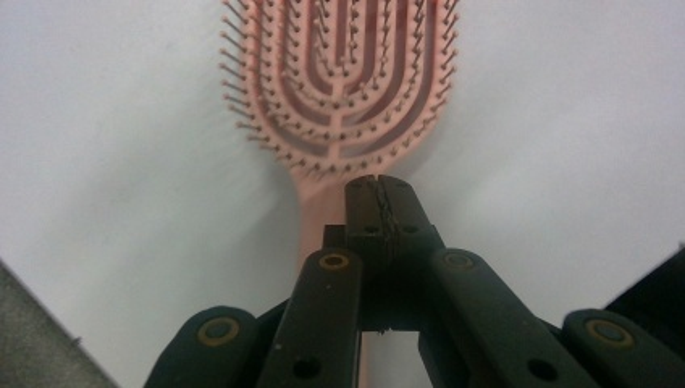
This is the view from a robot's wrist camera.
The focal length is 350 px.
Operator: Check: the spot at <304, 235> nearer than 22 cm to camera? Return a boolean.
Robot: True
